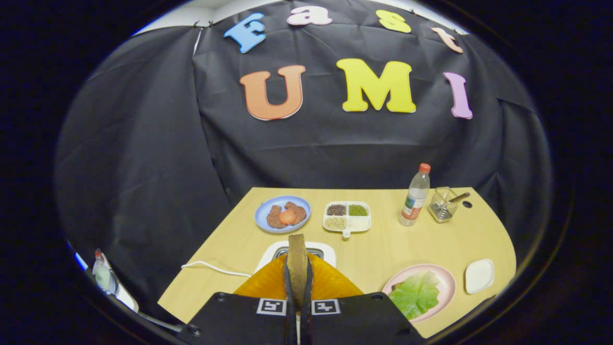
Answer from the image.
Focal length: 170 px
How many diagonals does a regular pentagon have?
A regular pentagon has five diagonals.
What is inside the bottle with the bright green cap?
The bottle's cap is red-orange, not green.
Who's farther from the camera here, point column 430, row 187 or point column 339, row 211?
Point column 430, row 187
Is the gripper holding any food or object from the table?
It doesn't appear to be.
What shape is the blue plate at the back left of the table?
The blue plate is round, looking like an oval from this angle.
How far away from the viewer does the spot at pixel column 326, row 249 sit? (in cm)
23.7 cm
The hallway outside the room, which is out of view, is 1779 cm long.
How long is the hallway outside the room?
The hallway is 1779 cm long.
